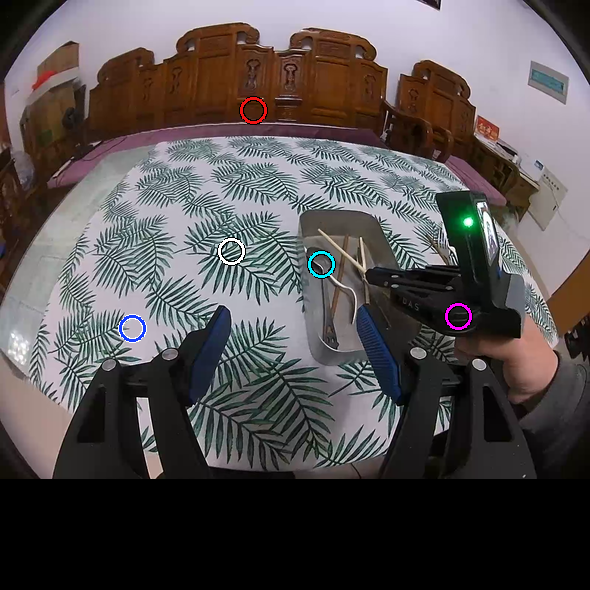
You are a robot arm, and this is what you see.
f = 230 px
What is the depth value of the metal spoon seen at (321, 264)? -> 329 mm
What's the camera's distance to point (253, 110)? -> 1141 mm
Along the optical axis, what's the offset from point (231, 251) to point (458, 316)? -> -210 mm
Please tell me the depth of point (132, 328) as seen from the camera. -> 228 mm
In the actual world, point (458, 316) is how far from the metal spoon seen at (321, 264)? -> 220 mm
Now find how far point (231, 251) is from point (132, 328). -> 187 mm
